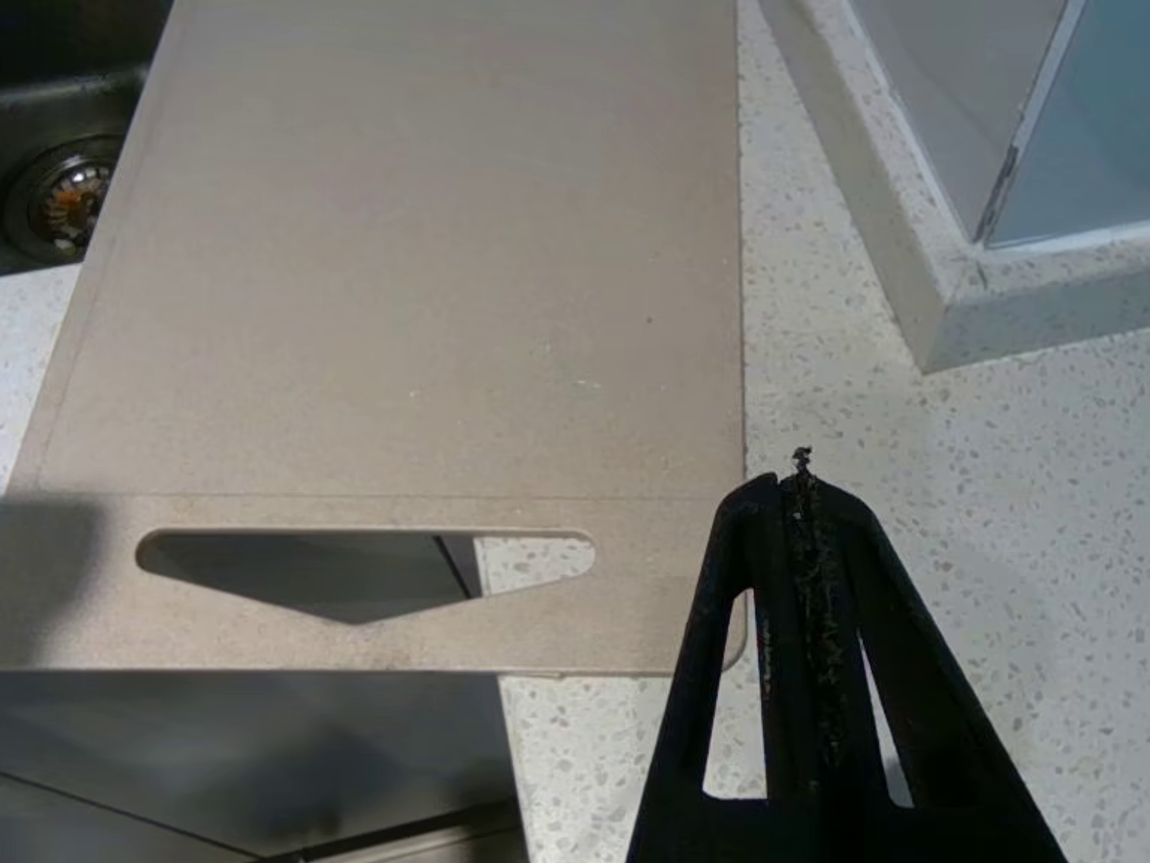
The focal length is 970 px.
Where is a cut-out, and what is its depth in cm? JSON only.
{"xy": [361, 578], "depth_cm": 32.1}
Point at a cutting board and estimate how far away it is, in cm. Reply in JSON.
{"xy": [401, 338], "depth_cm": 34.4}
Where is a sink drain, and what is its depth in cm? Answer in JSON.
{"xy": [56, 196], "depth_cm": 66.8}
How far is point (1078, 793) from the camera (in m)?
0.275
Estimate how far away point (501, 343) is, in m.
0.342
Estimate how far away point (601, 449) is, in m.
0.324
